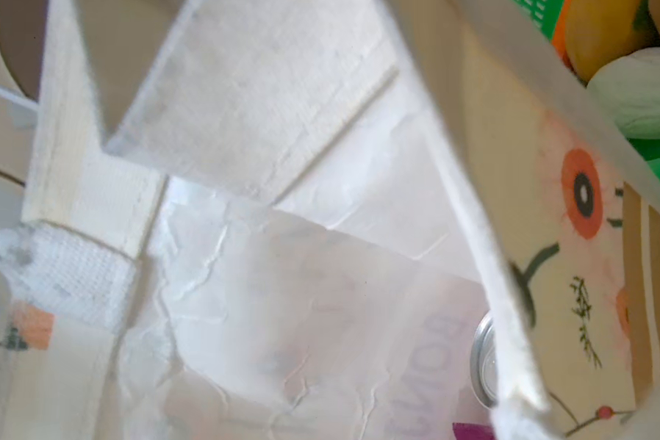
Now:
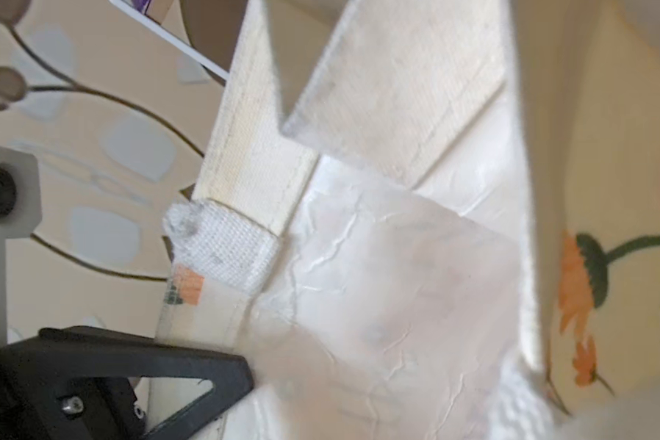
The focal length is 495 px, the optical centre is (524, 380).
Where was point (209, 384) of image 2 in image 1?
moved
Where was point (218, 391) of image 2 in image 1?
moved
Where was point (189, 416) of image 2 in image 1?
moved
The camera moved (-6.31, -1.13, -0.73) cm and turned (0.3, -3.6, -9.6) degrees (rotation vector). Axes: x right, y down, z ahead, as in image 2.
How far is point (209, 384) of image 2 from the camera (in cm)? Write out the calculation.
Match in image 1: it moved, so can't triangulate
Depth ≈ 21.7 cm
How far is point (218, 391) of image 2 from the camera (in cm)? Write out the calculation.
Match in image 1: it moved, so can't triangulate
Depth ≈ 21.5 cm
